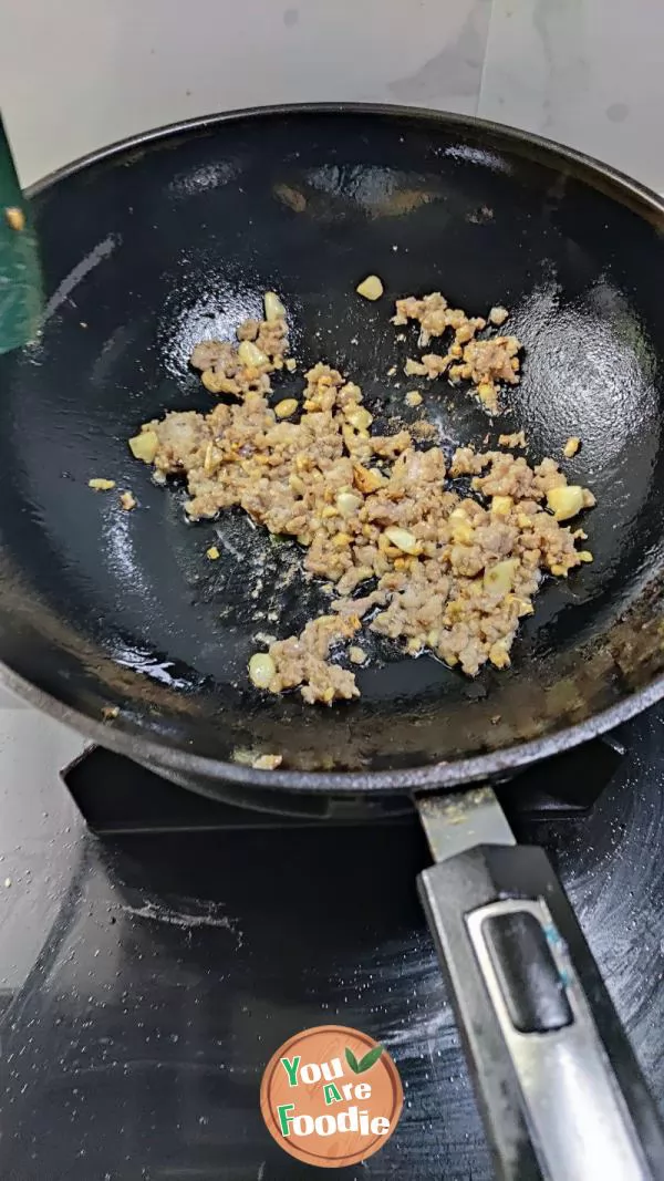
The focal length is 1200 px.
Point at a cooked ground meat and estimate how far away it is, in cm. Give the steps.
Location: (369, 513)
Endpoints: (170, 413), (531, 609)
Size in pixels = sqrt((531 - 170)^2 + (609 - 413)^2) = 411 px
Real size: about 17.0 cm
Distance = focal length * real size / size in pixels = 1200 * 17.0 / 411 = 49.6 cm
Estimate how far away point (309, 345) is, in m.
0.549
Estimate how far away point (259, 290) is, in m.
0.547
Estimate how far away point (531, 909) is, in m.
0.339
